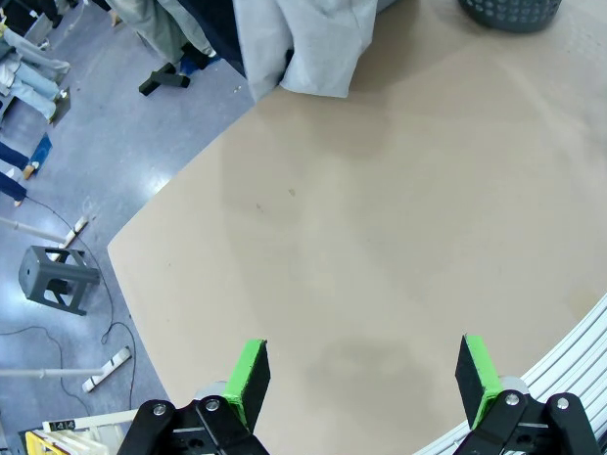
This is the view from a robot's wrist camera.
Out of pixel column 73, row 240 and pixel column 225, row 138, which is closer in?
Pixel column 225, row 138.
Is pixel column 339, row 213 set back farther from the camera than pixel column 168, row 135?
No.
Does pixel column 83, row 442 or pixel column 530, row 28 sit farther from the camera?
Pixel column 83, row 442.
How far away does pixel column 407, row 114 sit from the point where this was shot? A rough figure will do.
490 mm.
